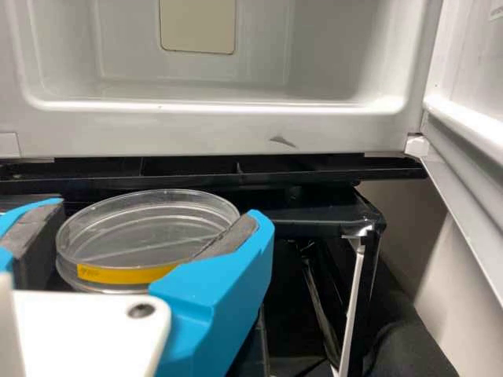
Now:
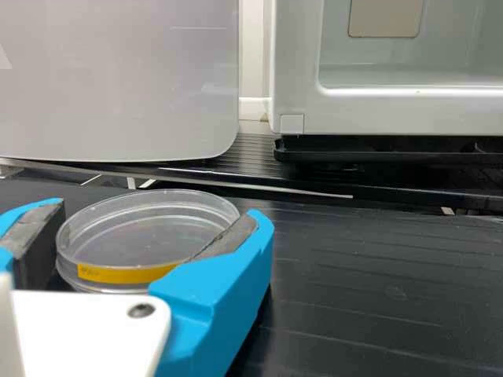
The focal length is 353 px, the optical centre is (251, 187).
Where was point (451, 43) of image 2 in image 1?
[268, 61]
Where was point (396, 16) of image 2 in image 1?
[210, 31]
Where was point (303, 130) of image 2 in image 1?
[21, 153]
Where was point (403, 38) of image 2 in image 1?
[221, 54]
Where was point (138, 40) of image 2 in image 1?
out of view
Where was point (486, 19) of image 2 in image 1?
[296, 38]
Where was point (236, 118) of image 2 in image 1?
out of view
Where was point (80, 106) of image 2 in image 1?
out of view
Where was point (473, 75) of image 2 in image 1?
[286, 93]
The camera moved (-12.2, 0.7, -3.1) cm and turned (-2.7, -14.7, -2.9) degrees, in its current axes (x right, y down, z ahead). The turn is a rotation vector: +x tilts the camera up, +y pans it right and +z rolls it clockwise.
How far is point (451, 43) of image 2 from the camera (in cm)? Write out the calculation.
Match in image 1: (268, 61)
Lens distortion: small
With the camera's turn undone = (268, 61) rotated by (2.7, 14.7, 2.9) degrees = (371, 38)
Shift in x = 371 - 451 = -80 px
Pixels from centre = 371 - 251 = 120 px
Depth = (focal length * move right - pixels from centre * move ahead) / shift = (353 * (-12.2) - 120 * (-3.1)) / (-80) = (-4306.6 - (-372)) / (-80) = -3934.6 / (-80) = 49.2 cm
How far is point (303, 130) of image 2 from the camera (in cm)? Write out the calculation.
Match in image 1: (21, 153)
Lens distortion: small
With the camera's turn undone = (21, 153) rotated by (2.7, 14.7, 2.9) degrees = (135, 133)
Shift in x = 135 - 303 = -168 px
Pixels from centre = 135 - 251 = -116 px
Depth = (focal length * move right - pixels from centre * move ahead) / shift = (353 * (-12.2) - (-116) * (-3.1)) / (-168) = (-4306.6 - 359.6) / (-168) = -4666.2 / (-168) = 27.8 cm
